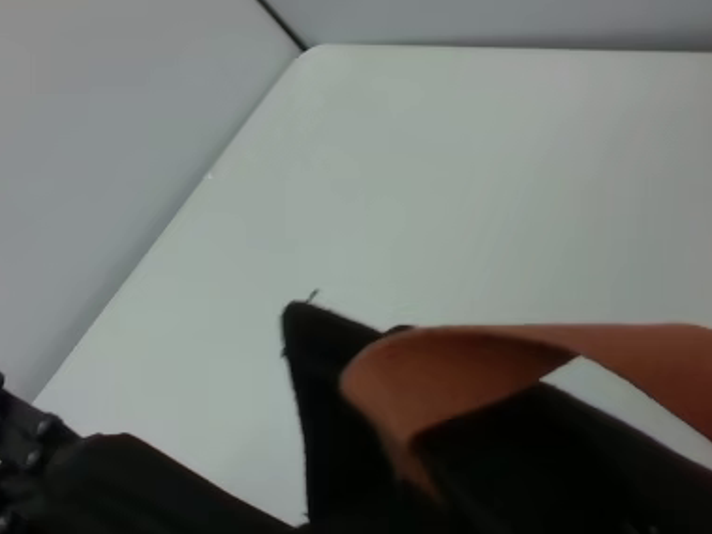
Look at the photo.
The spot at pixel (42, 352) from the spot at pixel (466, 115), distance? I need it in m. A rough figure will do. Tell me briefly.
Somewhere around 0.34 metres.

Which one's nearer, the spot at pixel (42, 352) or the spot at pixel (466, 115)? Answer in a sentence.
The closer one is the spot at pixel (466, 115).

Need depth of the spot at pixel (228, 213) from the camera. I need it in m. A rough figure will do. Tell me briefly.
0.74 metres from the camera.

